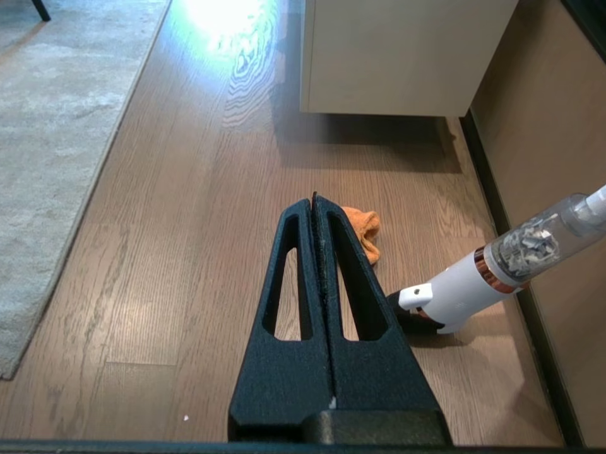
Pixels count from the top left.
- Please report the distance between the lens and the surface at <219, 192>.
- ~93.2 cm.
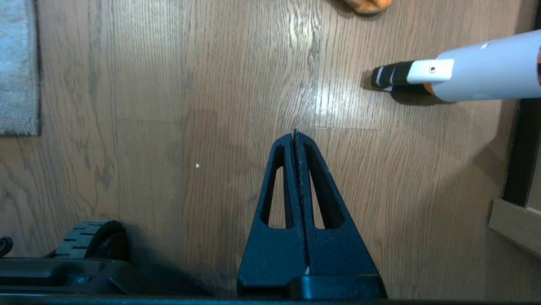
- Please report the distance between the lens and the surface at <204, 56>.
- ~51.1 cm.
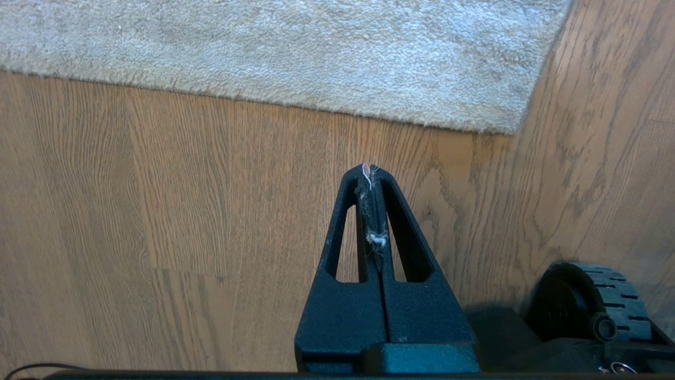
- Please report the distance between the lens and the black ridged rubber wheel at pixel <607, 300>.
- ~40.6 cm.
